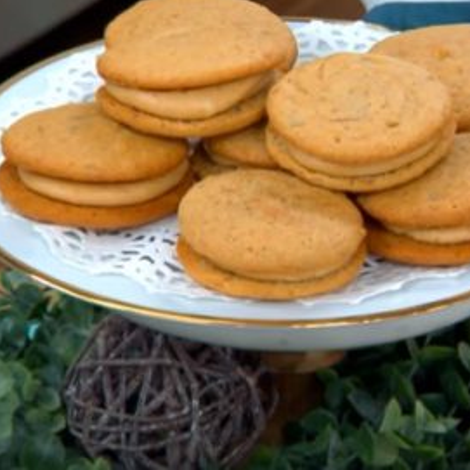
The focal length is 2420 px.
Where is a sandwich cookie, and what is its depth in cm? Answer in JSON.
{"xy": [193, 63], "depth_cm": 93.0}
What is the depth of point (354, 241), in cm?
89.2
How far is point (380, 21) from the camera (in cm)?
109.2
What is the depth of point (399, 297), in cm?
89.5
